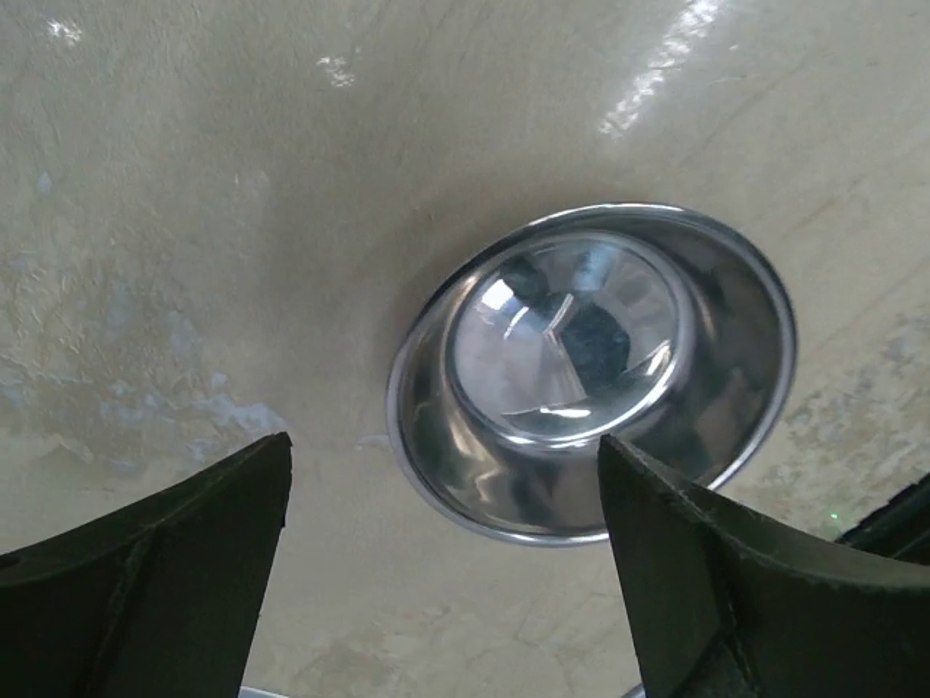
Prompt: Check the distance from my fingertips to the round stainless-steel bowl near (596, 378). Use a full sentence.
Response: The gap between the jaw tips and the round stainless-steel bowl near (596, 378) is about 73 mm.

